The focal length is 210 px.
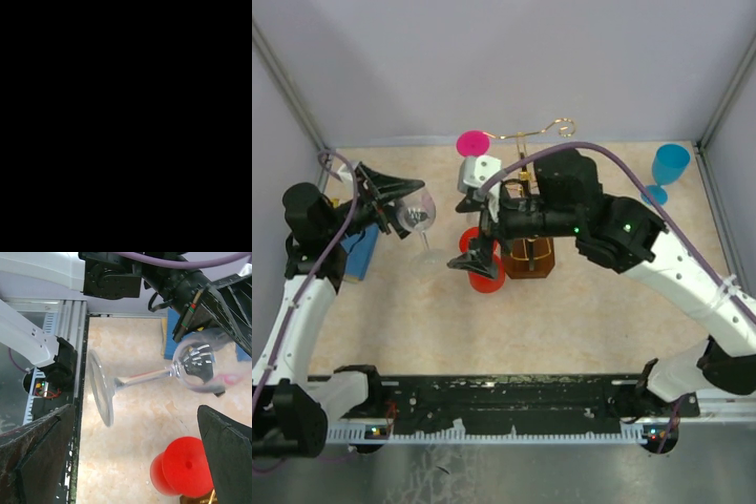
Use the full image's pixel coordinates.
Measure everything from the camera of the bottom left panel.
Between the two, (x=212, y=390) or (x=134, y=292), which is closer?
(x=212, y=390)

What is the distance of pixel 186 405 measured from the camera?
571mm

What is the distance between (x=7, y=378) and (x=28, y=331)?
25.5cm

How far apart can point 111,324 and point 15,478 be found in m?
0.65

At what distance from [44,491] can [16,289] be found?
0.75m

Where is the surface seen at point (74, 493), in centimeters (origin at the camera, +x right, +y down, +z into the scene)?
(-11.5, 26.1, 47.0)

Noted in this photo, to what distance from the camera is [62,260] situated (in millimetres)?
250

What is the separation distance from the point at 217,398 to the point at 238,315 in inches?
17.00

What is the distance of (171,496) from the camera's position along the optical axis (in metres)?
0.47

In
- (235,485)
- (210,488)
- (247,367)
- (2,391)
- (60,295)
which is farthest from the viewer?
(60,295)

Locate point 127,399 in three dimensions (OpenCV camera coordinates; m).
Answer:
(0.005, 0.059, 0.576)

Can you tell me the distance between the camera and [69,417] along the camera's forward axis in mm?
141

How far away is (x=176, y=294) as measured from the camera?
0.837 feet

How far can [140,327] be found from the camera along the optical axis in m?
0.69

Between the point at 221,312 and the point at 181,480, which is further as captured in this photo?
the point at 181,480

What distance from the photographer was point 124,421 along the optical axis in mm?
547

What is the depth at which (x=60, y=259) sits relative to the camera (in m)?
0.25
